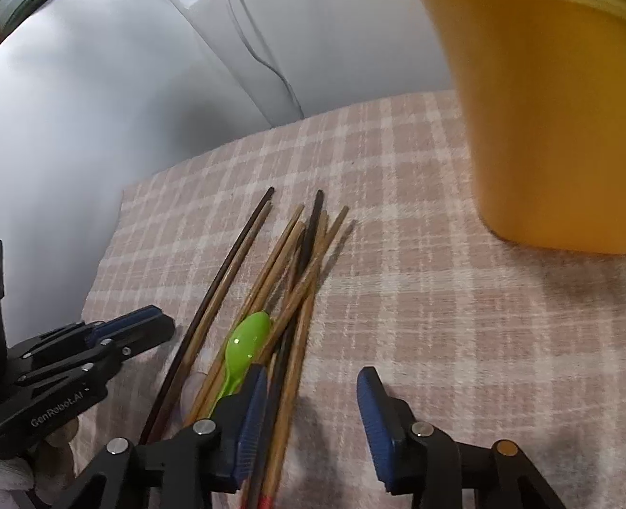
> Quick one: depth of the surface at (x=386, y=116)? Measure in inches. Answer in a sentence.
The distance from the camera to the surface at (x=386, y=116) is 9.1 inches.
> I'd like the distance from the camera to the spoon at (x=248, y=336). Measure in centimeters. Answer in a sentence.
The spoon at (x=248, y=336) lies at roughly 15.7 centimeters from the camera.
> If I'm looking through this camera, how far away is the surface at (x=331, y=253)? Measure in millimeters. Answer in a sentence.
In camera coordinates, the surface at (x=331, y=253) has a depth of 181 millimeters.
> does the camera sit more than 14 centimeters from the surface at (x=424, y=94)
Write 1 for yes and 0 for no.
1
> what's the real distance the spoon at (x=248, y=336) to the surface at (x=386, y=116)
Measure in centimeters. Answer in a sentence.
In the real scene, the spoon at (x=248, y=336) and the surface at (x=386, y=116) are separated by 20.7 centimeters, point to point.
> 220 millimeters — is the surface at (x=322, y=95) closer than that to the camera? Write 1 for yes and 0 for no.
0
